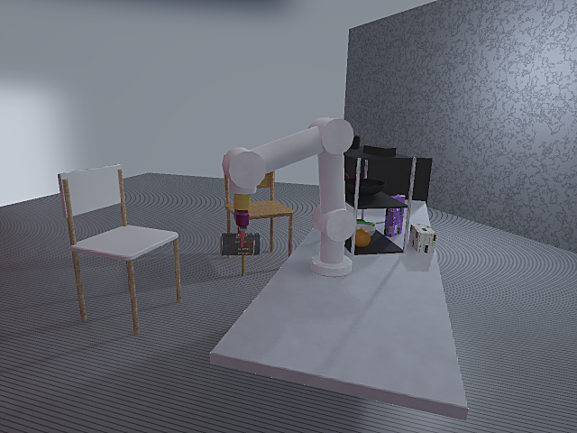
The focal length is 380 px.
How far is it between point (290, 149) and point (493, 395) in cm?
144.7

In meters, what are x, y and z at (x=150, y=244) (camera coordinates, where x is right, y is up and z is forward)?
(-0.767, -0.152, 2.103)

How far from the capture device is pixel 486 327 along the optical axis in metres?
2.19

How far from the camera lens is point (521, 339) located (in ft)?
6.84

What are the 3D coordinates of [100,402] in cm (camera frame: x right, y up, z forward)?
(-78.2, -77.5, 158.0)

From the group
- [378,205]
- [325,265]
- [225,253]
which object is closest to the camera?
[225,253]

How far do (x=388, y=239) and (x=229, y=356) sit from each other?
0.95 metres

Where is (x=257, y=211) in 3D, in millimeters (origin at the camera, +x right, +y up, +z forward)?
(-231, 37, 2824)

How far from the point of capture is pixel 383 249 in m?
1.45

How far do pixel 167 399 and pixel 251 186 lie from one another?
110.1 cm

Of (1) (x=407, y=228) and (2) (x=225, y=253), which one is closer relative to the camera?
(2) (x=225, y=253)

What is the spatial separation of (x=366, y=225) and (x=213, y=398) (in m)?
0.98

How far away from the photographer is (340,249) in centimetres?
122.6

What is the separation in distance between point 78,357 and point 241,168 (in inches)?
58.12

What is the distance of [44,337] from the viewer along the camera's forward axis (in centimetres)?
201.5

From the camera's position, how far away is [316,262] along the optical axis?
1247 mm

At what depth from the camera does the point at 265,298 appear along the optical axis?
1.07 metres

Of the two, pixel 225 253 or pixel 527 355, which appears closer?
pixel 225 253

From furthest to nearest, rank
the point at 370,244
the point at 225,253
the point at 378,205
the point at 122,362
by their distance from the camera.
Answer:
the point at 122,362
the point at 370,244
the point at 378,205
the point at 225,253

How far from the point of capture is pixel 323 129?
1.08 m

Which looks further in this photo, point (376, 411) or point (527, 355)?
point (527, 355)

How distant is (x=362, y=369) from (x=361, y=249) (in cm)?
70.4

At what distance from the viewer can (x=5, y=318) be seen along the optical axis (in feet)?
7.17
